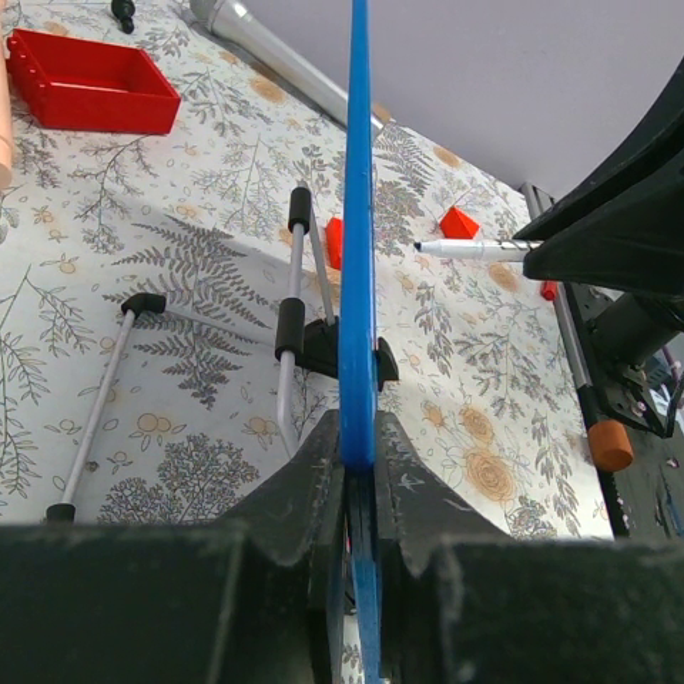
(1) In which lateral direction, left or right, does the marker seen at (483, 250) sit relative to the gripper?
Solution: right
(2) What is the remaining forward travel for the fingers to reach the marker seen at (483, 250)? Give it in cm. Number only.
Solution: 12.9
